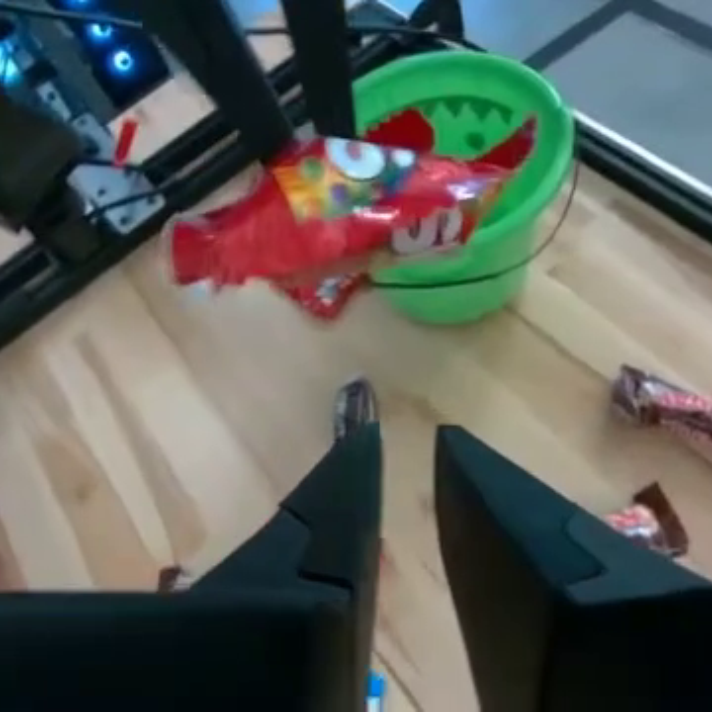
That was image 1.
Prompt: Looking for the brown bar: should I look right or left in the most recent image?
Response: Right.

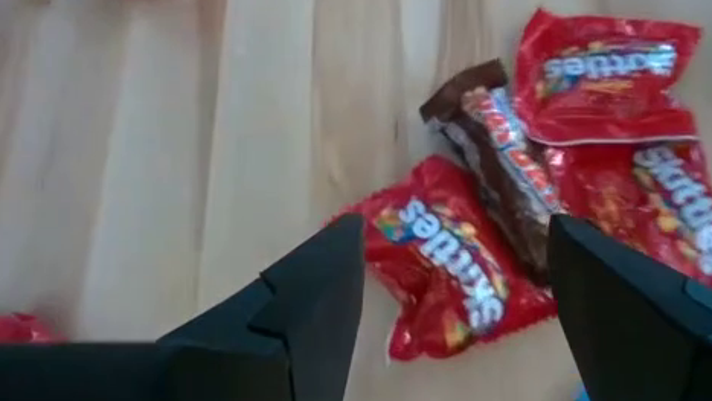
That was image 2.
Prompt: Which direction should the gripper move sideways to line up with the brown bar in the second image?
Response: Right.

